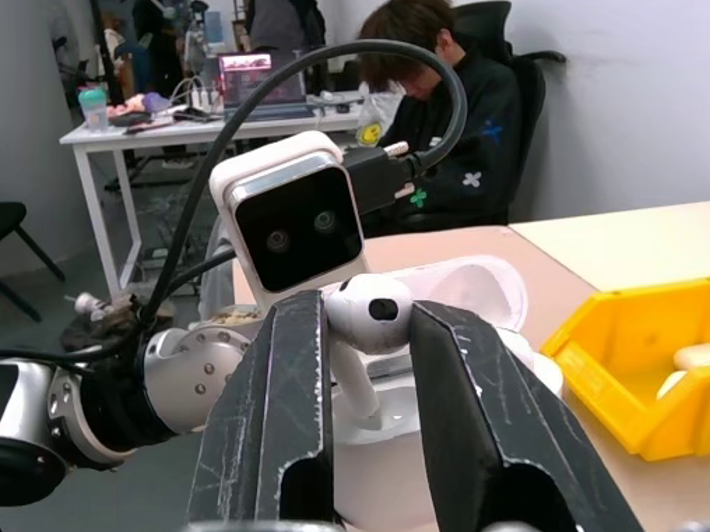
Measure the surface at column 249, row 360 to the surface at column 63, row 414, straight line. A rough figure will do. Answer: around 0.26 m
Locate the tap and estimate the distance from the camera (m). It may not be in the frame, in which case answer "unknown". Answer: unknown
